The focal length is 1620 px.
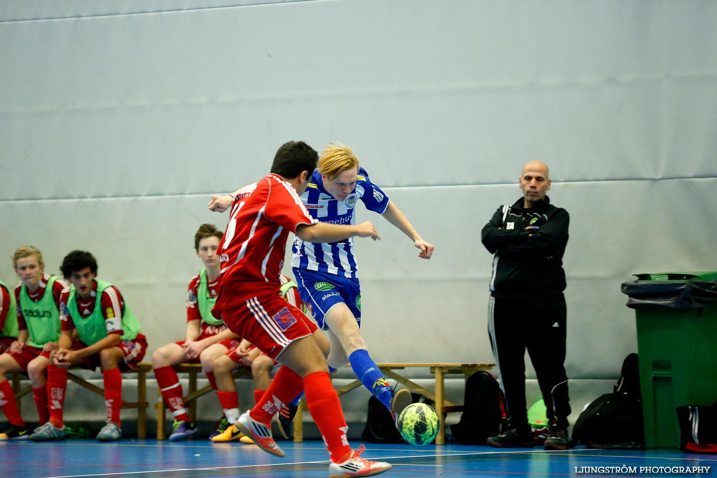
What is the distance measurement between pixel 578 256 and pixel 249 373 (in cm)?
301

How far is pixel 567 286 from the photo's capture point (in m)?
13.9

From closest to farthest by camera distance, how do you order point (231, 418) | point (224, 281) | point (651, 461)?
point (224, 281), point (651, 461), point (231, 418)

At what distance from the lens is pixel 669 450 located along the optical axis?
36.2 ft

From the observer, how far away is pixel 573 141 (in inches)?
549

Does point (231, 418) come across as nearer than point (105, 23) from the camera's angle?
Yes

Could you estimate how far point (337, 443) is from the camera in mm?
7559

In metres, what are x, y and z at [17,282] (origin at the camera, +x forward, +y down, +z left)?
(16.02, 0.43, 3.36)

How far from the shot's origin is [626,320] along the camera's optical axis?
13531 mm

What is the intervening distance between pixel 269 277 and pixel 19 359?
7118 millimetres

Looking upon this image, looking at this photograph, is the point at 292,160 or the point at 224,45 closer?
the point at 292,160

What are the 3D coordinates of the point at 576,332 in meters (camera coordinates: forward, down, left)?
(13.75, 0.80, -1.85)

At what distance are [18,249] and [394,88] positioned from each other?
12.4 ft

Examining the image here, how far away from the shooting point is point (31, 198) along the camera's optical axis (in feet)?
53.3

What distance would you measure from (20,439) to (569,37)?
19.3ft

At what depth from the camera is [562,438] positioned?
11.4 m

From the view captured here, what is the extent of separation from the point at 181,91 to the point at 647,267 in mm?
4962

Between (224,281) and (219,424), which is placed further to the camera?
(219,424)

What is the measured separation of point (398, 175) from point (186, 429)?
2.98 m

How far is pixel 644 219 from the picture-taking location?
13617 millimetres

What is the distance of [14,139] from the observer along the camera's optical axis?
1644cm

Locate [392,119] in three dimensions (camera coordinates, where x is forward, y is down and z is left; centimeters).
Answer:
(1480, -109, -31)

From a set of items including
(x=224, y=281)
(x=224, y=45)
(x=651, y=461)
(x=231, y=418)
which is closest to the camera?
(x=224, y=281)
